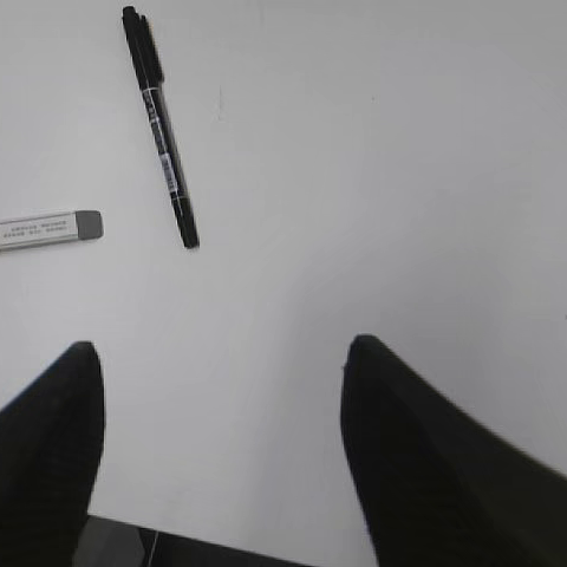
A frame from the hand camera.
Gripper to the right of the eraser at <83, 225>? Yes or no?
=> Yes.
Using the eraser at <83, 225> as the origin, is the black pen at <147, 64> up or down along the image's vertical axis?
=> Up.
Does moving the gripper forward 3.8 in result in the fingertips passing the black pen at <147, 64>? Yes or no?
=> No.
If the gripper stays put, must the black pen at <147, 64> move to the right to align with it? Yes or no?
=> Yes.
